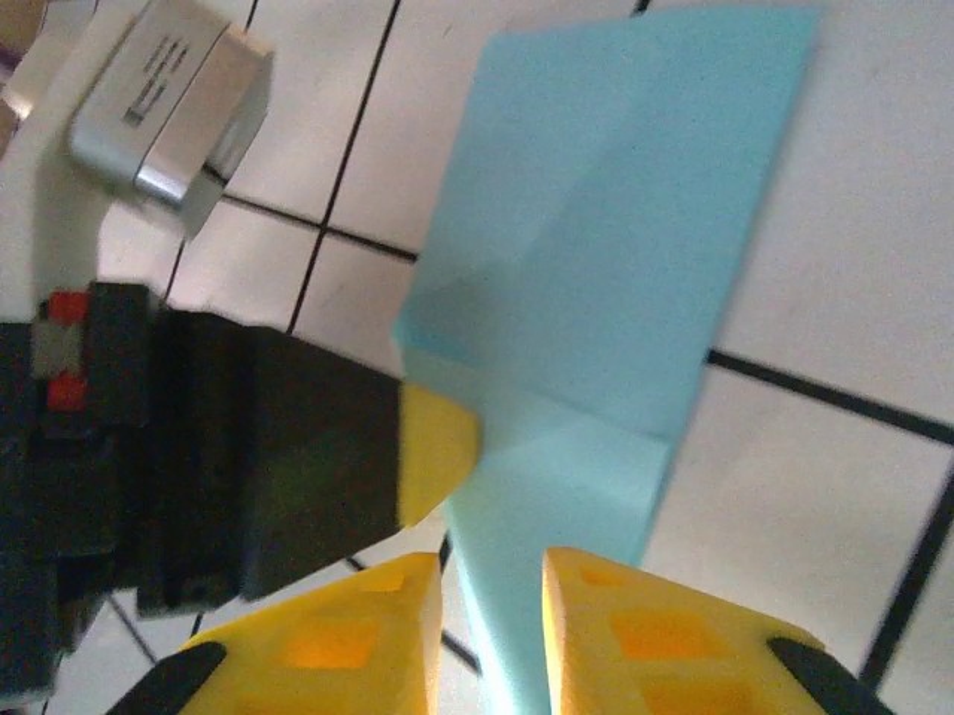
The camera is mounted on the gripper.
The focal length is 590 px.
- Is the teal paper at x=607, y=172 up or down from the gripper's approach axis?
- It's up.
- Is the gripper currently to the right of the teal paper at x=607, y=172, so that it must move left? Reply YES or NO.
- NO
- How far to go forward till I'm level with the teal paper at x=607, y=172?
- I'd say 9.5 cm.
